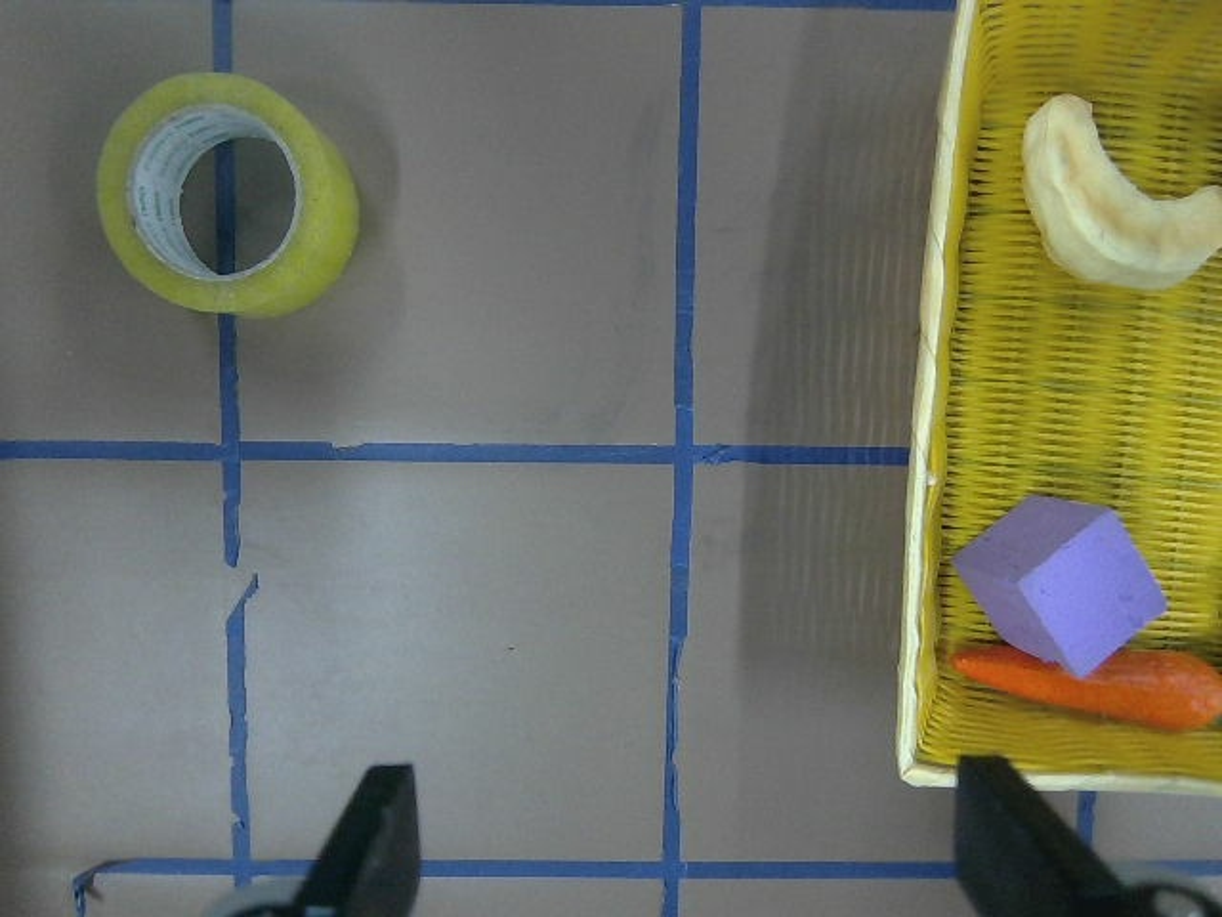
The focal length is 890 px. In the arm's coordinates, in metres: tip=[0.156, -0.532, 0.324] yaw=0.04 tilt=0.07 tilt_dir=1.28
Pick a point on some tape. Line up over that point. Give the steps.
Tape: at (188, 113)
Going straight down, the gripper lands at: (629, 544)
Offset right in the picture ≈ -0.204 m
Offset up in the picture ≈ 0.217 m
Picture right, in the arm's axes = (cos(yaw), sin(yaw)) = (cos(0.04), sin(0.04)) = (0.999, 0.040)
Picture up, in the arm's axes = (-sin(yaw), cos(yaw)) = (-0.040, 0.999)
Move = offset right × picture right + offset up × picture up = -0.204 × (0.999, 0.040) + 0.217 × (-0.040, 0.999) = (-0.212, 0.209) m
Target = tip + move = (0.156, -0.532) + (-0.212, 0.209) = (-0.056, -0.323) m
Length of the move = √((-0.212)² + 0.209²) = 0.298 m
Lined up already (within 0.02 m)? 0.298 ≥ 0.02, so no
